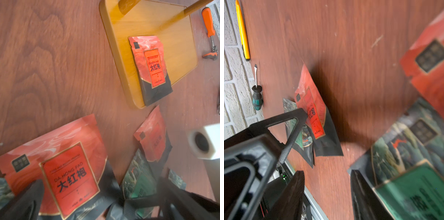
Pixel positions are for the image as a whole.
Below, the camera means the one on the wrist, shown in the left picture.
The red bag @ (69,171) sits 0.033 m from the gripper's fingertips.
